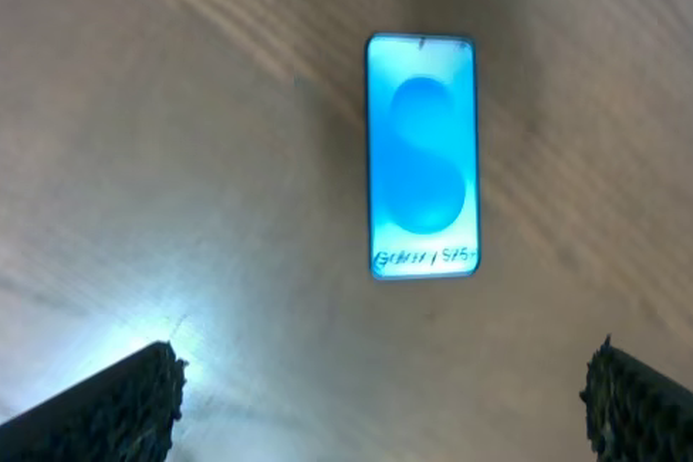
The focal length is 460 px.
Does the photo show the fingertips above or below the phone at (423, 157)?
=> below
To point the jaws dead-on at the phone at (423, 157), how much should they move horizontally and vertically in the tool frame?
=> right by 2.3cm / down by 3.2cm
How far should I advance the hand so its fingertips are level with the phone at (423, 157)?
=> 21.4cm
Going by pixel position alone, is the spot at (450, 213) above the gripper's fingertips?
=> yes
